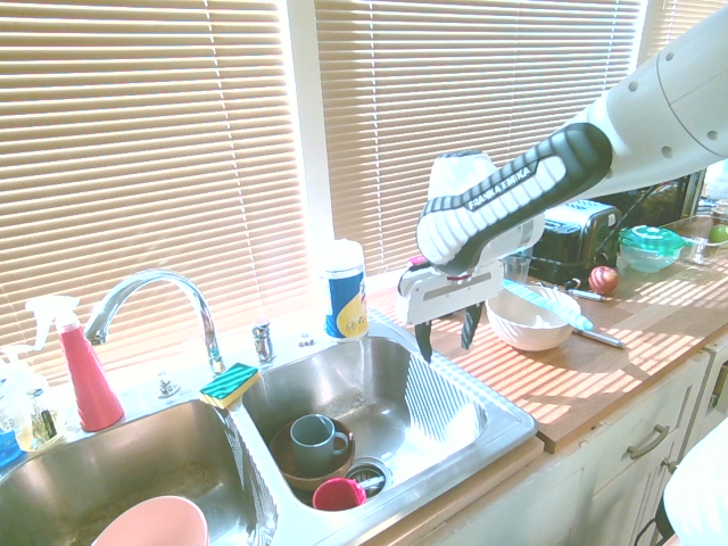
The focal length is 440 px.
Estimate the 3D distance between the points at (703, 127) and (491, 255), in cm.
24.7
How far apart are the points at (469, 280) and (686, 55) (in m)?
0.427
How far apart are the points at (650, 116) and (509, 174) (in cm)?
12.5
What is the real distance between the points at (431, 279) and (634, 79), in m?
0.368
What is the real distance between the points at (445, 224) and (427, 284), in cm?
17.5
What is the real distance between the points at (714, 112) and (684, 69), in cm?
4.1
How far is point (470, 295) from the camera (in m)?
0.735
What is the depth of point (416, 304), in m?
0.683
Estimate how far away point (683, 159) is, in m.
0.375
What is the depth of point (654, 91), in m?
0.365
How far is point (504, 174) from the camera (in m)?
0.454
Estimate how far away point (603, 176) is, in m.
0.398
